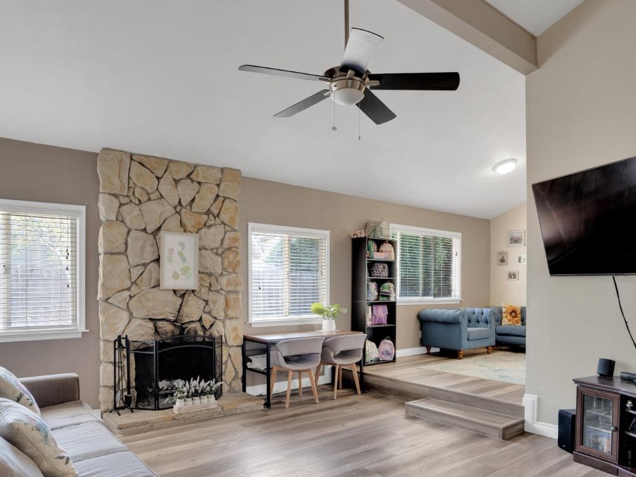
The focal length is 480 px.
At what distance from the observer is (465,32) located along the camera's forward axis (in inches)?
141

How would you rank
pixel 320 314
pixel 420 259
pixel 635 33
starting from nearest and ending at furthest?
1. pixel 635 33
2. pixel 320 314
3. pixel 420 259

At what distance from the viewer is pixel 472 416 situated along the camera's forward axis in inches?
164

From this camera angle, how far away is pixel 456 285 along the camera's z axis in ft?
26.6

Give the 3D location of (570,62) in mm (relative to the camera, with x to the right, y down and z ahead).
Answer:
(2026, -1404, 3863)

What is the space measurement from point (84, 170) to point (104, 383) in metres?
2.06

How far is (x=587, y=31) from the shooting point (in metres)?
3.75

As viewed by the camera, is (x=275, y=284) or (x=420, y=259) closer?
(x=275, y=284)

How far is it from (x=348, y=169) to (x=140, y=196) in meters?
2.41

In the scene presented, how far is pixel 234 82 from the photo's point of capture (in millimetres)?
4077

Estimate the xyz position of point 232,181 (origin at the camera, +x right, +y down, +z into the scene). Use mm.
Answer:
(-962, -628, 5483)

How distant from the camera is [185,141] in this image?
191 inches

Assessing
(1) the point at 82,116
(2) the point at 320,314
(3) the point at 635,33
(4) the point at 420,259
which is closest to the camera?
(3) the point at 635,33

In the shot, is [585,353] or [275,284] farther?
[275,284]

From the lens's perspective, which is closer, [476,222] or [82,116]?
[82,116]

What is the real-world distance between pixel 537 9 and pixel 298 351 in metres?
3.73

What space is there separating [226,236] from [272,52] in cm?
225

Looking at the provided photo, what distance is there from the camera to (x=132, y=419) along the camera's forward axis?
14.2ft

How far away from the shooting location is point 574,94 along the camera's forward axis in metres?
3.81

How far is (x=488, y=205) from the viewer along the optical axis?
8.02 m

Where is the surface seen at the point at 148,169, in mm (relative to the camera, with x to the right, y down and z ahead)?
(-1714, -686, 4963)

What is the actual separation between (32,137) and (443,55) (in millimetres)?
3678

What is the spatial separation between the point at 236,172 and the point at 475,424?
3.60 metres
